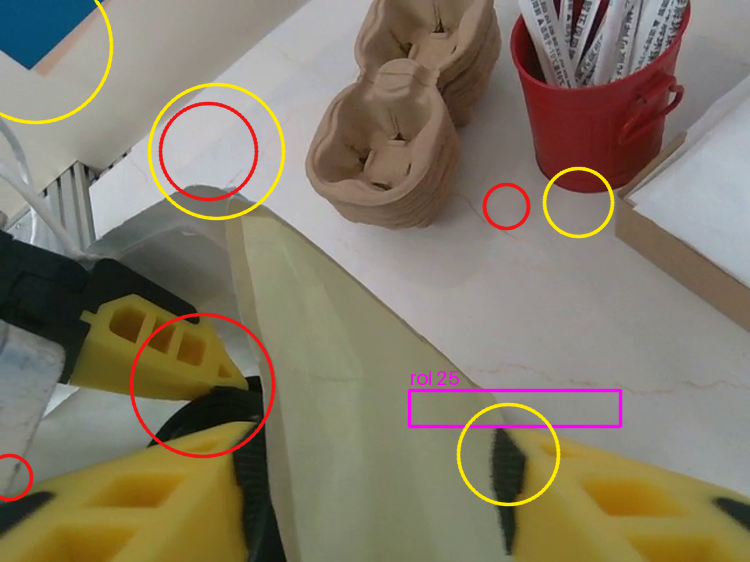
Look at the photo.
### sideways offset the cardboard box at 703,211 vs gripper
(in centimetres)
right: 19.4

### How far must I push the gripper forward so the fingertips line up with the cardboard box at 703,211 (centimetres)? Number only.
19.5

